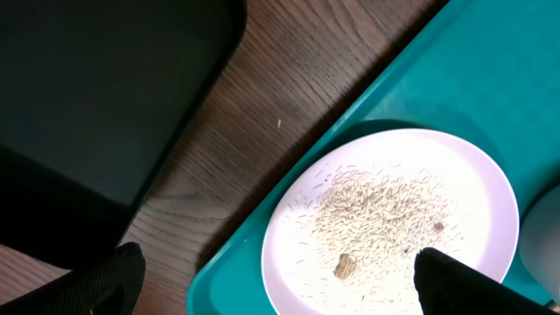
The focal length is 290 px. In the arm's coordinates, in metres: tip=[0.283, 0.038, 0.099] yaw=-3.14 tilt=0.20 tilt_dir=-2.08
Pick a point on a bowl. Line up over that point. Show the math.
Bowl: pixel (421, 148)
Where the gripper would land: (264, 163)
Gap right in the picture ≈ 0.107 m
Gap up in the picture ≈ 0.013 m
Picture right, in the arm's axes = (cos(yaw), sin(yaw)) = (cos(-3.14), sin(-3.14)) = (-1.000, -0.002)
Picture up, in the arm's axes = (-sin(yaw), cos(yaw)) = (0.002, -1.000)
Move = gap right × picture right + gap up × picture up = 0.107 × (-1.000, -0.002) + 0.013 × (0.002, -1.000) = (-0.107, -0.013) m
New position = tip + move = (0.283, 0.038) + (-0.107, -0.013) = (0.176, 0.025) m
Length of the move = √((-0.107)² + (-0.013)²) = 0.108 m
Already lined up (within 0.02 m)? 0.108 ≥ 0.02, so no
